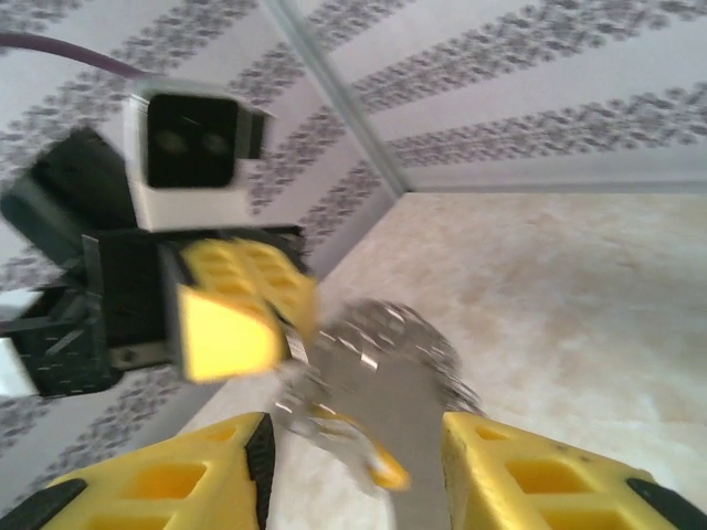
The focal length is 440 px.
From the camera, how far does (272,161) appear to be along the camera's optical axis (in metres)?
0.81

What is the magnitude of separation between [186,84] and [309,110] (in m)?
0.69

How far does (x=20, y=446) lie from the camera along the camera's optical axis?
0.67 m

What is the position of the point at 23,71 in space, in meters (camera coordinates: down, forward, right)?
(-0.282, 0.612, -0.469)

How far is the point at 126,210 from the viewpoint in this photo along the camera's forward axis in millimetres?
244

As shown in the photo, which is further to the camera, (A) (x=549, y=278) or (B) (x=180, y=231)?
(A) (x=549, y=278)

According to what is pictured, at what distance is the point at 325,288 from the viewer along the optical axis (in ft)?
2.67

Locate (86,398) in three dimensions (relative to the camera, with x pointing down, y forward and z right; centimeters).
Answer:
(21.2, 70.9, -44.0)

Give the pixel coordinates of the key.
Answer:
[383,473]

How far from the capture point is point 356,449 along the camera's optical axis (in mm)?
152

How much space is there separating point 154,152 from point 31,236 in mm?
127

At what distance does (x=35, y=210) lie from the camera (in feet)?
0.77

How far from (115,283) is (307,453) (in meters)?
0.41

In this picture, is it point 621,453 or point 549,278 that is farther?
point 549,278

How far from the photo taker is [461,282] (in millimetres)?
590

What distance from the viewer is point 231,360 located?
14.5cm

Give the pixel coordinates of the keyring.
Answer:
(388,354)

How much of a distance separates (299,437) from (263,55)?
25.35 inches

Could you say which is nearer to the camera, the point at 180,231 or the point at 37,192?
the point at 180,231
